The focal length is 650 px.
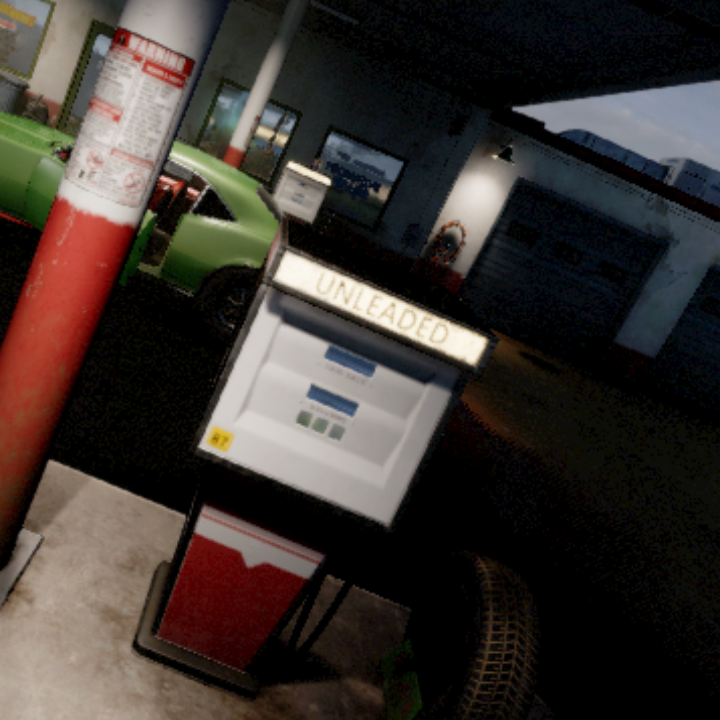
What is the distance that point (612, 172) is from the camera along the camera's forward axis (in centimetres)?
1402

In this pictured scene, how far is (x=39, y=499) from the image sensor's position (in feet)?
8.81

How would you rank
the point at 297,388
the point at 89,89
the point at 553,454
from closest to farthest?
the point at 297,388 → the point at 553,454 → the point at 89,89

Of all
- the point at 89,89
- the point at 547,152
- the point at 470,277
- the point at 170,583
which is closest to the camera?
the point at 170,583

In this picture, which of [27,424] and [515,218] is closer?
[27,424]

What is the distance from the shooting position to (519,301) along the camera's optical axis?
49.2 feet

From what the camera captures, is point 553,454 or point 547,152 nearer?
point 553,454

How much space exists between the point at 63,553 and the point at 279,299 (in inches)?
57.1

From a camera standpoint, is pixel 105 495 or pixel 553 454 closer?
pixel 105 495

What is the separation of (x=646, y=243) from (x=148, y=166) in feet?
48.6

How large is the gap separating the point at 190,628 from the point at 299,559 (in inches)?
19.2

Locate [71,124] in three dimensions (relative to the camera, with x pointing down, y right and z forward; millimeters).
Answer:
(-4721, -5763, 11728)

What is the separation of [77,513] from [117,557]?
0.93 ft

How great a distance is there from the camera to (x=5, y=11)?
10833mm

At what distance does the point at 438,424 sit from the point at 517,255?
43.4 feet

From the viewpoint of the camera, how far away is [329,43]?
11.7m

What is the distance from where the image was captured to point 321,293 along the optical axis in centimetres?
184

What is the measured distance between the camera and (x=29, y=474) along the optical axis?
209 cm

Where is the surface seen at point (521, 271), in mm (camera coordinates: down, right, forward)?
(-2046, 3450, 14779)

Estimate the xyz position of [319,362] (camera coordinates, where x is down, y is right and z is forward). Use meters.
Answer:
(0.00, -0.13, 1.97)

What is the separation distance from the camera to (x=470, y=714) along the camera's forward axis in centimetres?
229

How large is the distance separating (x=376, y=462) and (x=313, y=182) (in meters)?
7.20

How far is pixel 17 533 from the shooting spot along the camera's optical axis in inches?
87.4
